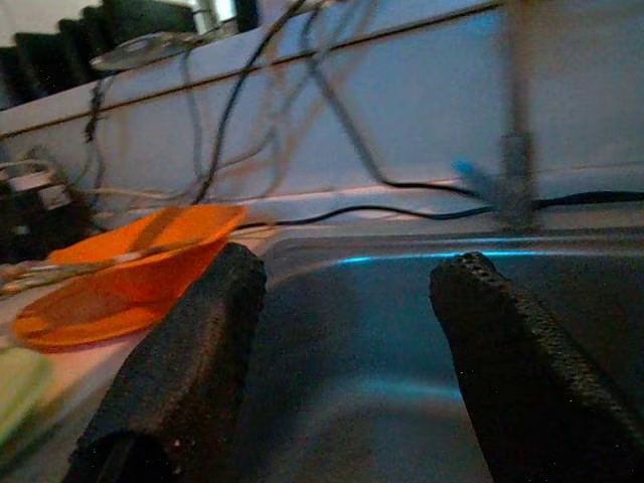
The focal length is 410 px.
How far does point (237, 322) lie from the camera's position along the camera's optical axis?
0.252 ft

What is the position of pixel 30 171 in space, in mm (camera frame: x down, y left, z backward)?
(-109, 485, -668)

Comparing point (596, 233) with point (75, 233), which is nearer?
point (596, 233)

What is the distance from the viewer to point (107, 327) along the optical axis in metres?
0.358

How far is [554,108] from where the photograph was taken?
0.366 metres

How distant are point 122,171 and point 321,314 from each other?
0.419 metres

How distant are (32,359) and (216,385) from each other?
33.3cm

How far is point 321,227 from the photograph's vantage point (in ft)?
1.598

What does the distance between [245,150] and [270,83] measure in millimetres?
94

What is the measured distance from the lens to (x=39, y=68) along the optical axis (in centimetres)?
68.0

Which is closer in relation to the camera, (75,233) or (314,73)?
(314,73)

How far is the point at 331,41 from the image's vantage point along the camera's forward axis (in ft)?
1.329

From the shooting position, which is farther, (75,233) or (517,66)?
(75,233)

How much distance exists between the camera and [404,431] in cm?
39.8

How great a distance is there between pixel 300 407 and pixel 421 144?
298 millimetres

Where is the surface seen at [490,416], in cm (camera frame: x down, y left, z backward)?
(3.4, -3.2, -7.7)

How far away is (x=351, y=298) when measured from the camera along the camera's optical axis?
411 mm

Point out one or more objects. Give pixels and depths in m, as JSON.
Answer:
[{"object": "sink basin", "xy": [372, 372], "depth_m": 0.428}]
